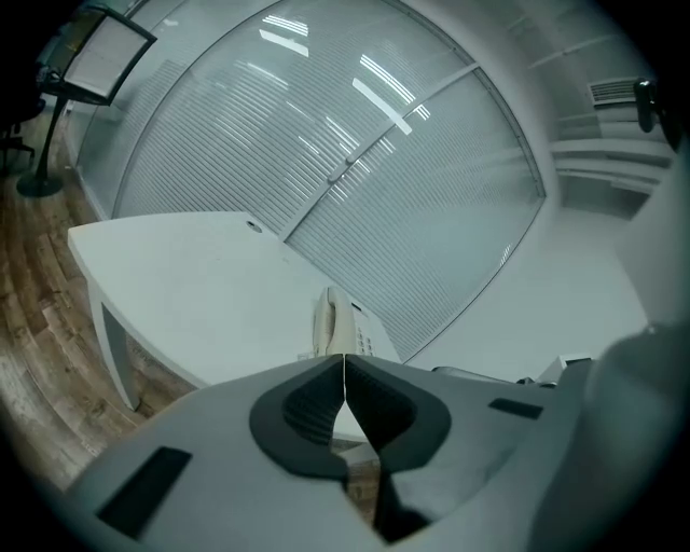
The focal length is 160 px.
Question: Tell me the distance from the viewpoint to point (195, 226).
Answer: 27.8 centimetres

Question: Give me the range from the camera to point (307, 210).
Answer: 63.0 centimetres

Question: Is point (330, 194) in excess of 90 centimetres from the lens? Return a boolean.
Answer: False

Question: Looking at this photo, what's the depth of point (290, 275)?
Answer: 48.3 centimetres

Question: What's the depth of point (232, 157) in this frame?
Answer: 52.0 centimetres

